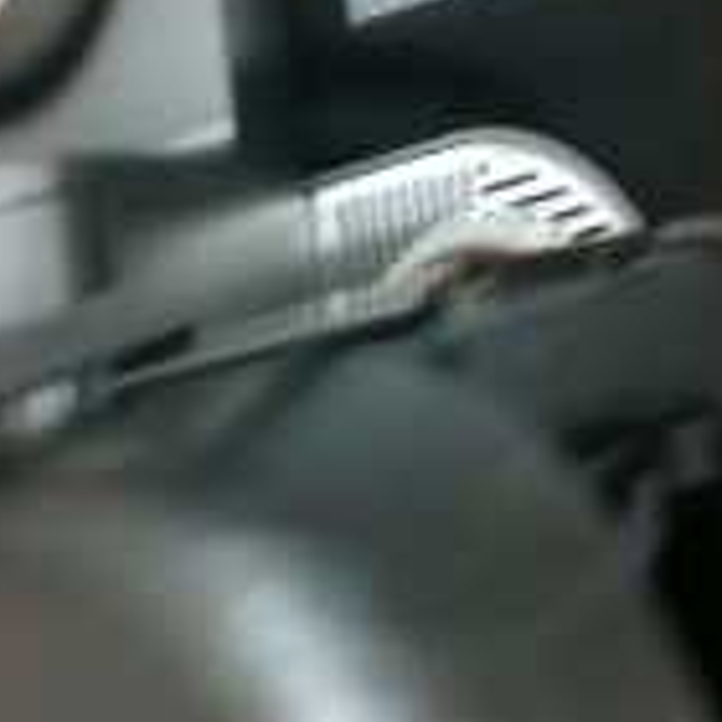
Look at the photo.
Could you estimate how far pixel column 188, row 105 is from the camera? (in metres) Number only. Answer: 0.359
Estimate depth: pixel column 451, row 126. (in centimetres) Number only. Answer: 48.2
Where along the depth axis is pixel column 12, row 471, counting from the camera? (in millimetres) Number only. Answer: 167
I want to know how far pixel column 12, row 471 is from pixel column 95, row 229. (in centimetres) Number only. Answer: 8.4
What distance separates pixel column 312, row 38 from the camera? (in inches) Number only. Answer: 19.1
